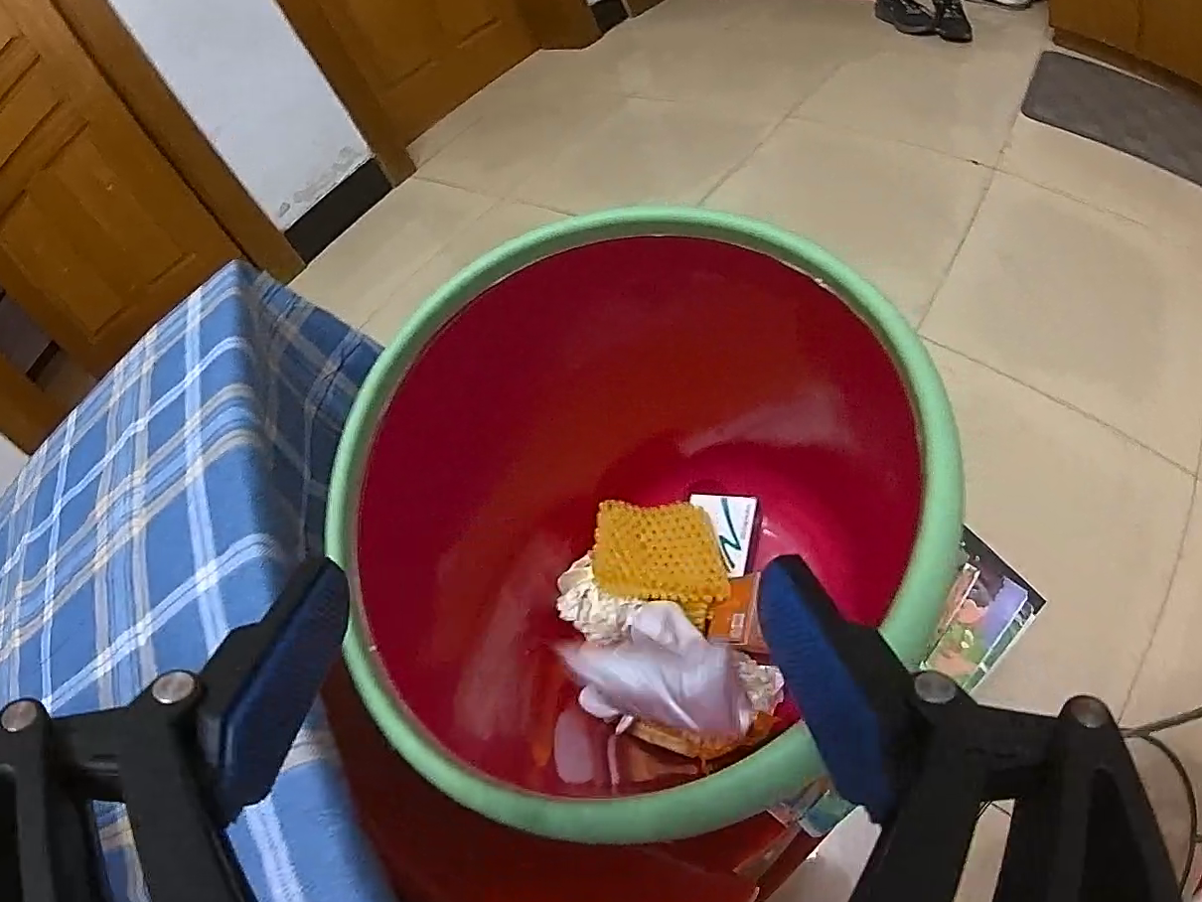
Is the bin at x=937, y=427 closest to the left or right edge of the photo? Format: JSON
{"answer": "right"}
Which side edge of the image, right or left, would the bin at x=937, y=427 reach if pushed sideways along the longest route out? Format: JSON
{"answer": "left"}
